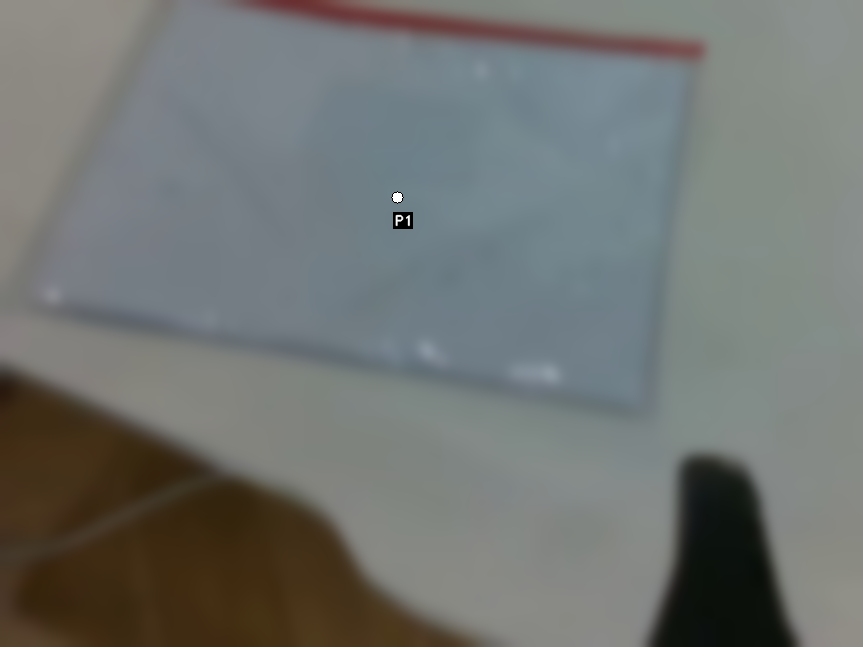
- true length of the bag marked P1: 31 cm
